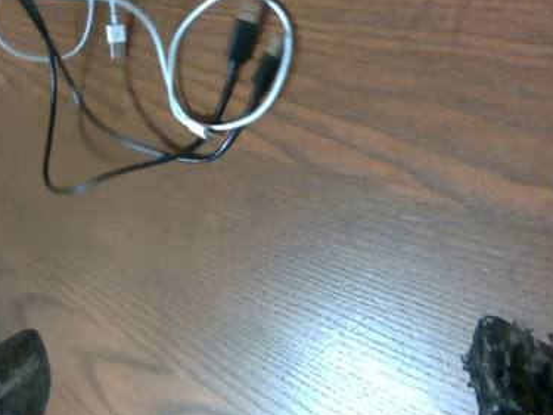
### How far should I advance the hand so its fingertips are level with the small plug at pixel (x=114, y=28)?
13.9 inches

### Which way, and how far, should the hand shift sideways to be centered on the small plug at pixel (x=114, y=28)?
4.5 inches to the left

### I'm the arm. In my wrist camera, how far is the small plug at pixel (x=114, y=28) above or below where I'm pointing?
1.5 inches up

